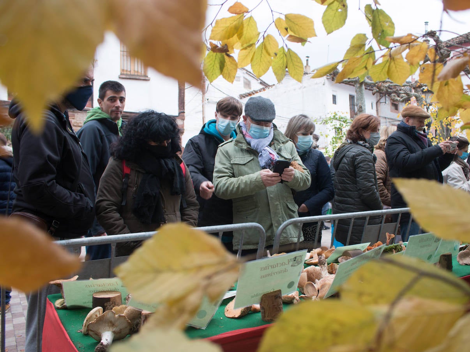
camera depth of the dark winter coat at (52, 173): 229 cm
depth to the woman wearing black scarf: 260 cm
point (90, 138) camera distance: 303 cm
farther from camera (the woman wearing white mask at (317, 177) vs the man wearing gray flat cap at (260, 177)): the woman wearing white mask
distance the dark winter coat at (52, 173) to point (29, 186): 12 cm
